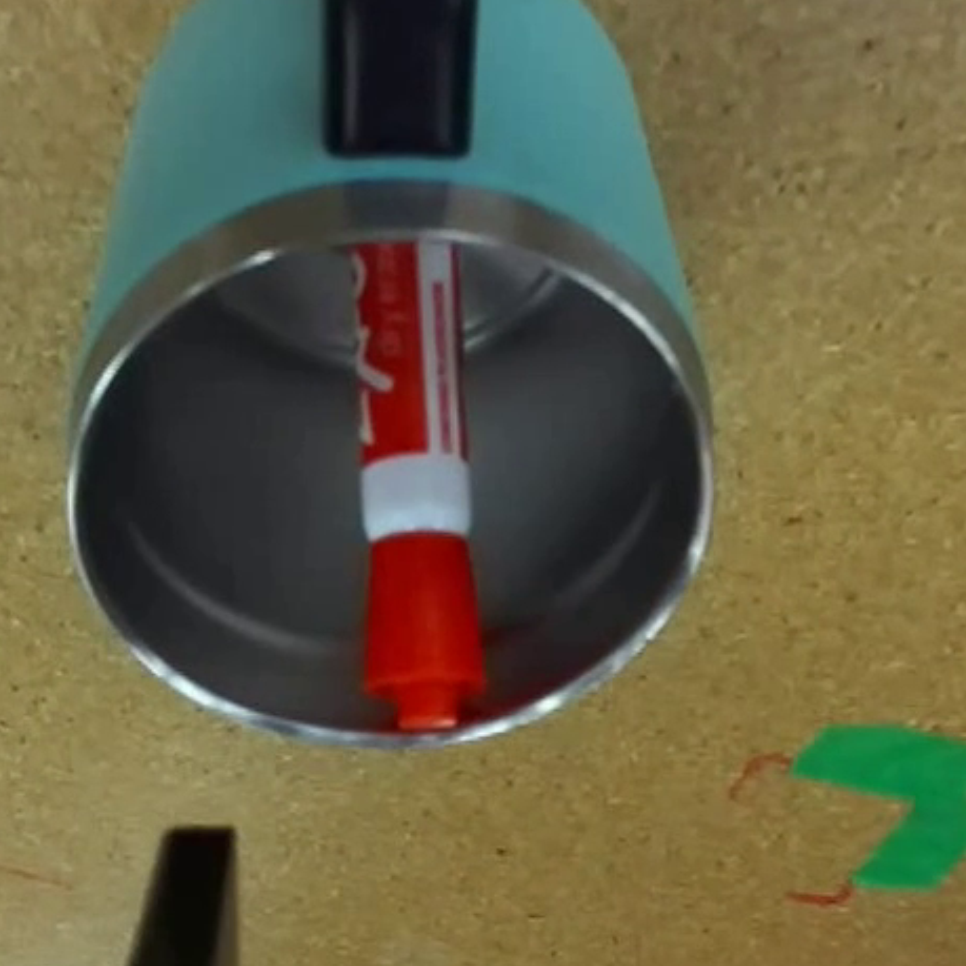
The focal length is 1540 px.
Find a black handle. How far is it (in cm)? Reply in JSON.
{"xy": [400, 123], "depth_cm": 18.0}
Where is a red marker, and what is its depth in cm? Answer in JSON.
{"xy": [428, 676], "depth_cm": 22.2}
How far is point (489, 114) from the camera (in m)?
0.19
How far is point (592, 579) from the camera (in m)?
0.23
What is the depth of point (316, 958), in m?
0.47
